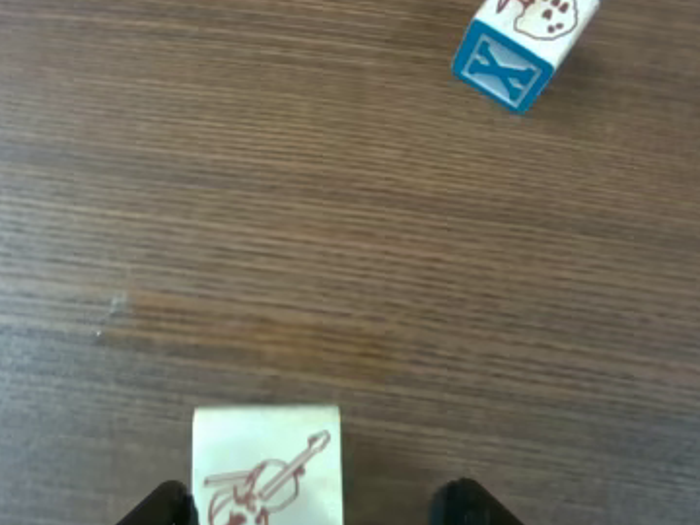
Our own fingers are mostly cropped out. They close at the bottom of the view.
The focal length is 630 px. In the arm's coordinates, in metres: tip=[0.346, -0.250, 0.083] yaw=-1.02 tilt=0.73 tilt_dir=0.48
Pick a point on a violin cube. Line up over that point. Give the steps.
Violin cube: at (269, 483)
Going straight down, the gripper lands at: (308, 502)
Offset right in the image ≈ -0.008 m
Offset up in the image ≈ 0.004 m
Image right, in the arm's axes = (cos(yaw), sin(yaw)) = (cos(-1.02), sin(-1.02)) = (0.523, -0.852)
Image up, in the arm's axes = (-sin(yaw), cos(yaw)) = (0.852, 0.523)
Move = offset right × image right + offset up × image up = -0.008 × (0.523, -0.852) + 0.004 × (0.852, 0.523) = (-0.001, 0.009) m
New position = tip + move = (0.346, -0.250) + (-0.001, 0.009) = (0.345, -0.241) m
Distance to move = √((-0.001)² + 0.009²) = 0.009 m
Lined up to begin with (within 0.02 m)? 0.009 < 0.02, so yes
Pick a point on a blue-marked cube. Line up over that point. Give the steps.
Blue-marked cube: at (531, 18)
Going straight down, the gripper lands at: (308, 502)
Offset right in the image ≈ 0.066 m
Offset up in the image ≈ 0.138 m
Image right, in the arm's axes = (cos(yaw), sin(yaw)) = (cos(-1.02), sin(-1.02)) = (0.523, -0.852)
Image up, in the arm's axes = (-sin(yaw), cos(yaw)) = (0.852, 0.523)
Move = offset right × image right + offset up × image up = 0.066 × (0.523, -0.852) + 0.138 × (0.852, 0.523) = (0.152, 0.016) m
New position = tip + move = (0.346, -0.250) + (0.152, 0.016) = (0.498, -0.234) m
Distance to move = √(0.152² + 0.016²) = 0.153 m
Lined up to begin with (within 0.02 m)? 0.153 ≥ 0.02, so no
